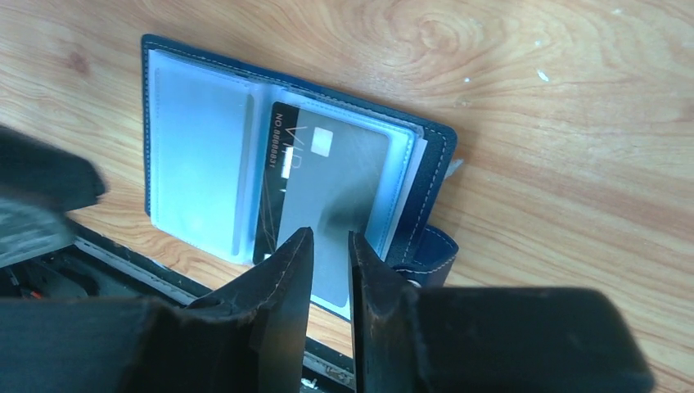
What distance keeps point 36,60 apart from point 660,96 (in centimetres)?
31.0

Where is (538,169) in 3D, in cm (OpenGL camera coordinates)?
(7.2, 0.9, -12.9)

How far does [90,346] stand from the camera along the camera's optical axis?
3.1 cm

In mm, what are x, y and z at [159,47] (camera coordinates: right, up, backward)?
(-90, 72, -171)

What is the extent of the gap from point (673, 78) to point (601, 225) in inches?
2.03

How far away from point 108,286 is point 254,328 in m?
0.266

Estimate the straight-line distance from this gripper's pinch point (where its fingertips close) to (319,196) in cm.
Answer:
1.9

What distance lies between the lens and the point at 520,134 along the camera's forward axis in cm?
12.8

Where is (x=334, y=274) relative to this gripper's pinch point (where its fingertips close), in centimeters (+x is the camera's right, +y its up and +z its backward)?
(0.2, -2.0, -1.6)

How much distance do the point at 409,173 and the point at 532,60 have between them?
5.7cm

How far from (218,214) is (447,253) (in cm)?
11.2

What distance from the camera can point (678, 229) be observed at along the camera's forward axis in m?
0.119

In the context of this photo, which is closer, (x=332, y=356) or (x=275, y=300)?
(x=275, y=300)

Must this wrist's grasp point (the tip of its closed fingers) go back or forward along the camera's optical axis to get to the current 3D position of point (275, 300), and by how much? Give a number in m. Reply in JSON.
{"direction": "back", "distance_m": 0.071}

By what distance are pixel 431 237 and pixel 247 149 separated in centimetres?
9.0

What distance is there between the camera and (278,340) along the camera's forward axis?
8.0cm

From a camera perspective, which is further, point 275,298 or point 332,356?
point 332,356

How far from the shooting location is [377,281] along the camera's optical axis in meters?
0.089

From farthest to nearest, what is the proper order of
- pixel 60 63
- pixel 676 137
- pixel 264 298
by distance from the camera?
pixel 60 63 > pixel 676 137 > pixel 264 298

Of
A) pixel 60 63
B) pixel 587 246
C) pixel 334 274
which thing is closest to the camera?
pixel 587 246

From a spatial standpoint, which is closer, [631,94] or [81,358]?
[81,358]

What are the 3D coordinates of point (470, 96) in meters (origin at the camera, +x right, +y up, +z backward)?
(0.047, 0.036, -0.130)

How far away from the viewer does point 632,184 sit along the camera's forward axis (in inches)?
4.70

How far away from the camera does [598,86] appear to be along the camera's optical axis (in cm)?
11.4

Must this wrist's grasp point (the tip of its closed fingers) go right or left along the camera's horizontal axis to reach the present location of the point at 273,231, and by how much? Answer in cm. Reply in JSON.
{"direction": "left", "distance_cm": 2.8}

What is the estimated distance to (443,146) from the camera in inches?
5.26

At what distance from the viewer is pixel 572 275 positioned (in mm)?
136
